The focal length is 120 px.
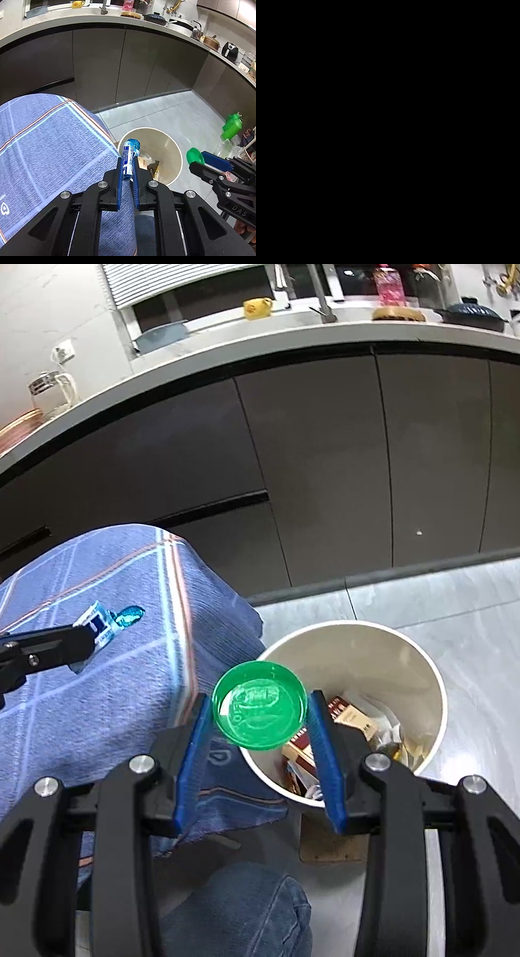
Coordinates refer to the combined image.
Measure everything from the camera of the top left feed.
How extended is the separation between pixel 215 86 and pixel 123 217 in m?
1.840

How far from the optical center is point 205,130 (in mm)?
1148

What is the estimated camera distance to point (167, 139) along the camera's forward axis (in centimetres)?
38.1

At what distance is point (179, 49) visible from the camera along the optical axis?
0.924 m

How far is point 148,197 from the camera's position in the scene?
66 mm

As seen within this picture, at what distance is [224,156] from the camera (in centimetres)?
87.5

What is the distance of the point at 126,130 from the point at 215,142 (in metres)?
0.982

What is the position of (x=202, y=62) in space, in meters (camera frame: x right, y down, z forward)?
(1.044, -0.927, 1.269)

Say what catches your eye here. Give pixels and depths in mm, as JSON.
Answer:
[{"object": "wrapper", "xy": [127, 163], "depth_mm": 121}, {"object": "desk", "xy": [42, 147], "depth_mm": 183}]

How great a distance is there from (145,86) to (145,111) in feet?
0.806

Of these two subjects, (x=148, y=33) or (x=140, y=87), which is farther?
(x=140, y=87)

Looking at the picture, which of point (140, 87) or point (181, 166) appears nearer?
point (181, 166)

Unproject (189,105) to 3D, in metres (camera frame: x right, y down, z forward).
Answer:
(0.785, -0.285, 1.382)

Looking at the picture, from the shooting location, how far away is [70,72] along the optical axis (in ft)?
2.050

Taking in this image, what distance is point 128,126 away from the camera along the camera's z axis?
1000 mm

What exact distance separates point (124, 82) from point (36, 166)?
0.902 meters

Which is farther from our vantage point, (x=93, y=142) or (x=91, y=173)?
(x=93, y=142)

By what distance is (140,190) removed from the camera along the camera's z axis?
72 millimetres
